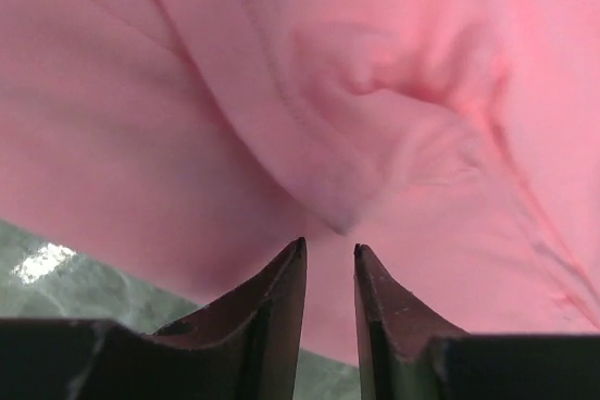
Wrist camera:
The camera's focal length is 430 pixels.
For the fingertips to be even with the pink cloth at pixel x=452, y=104, the arm must advance six centimetres.
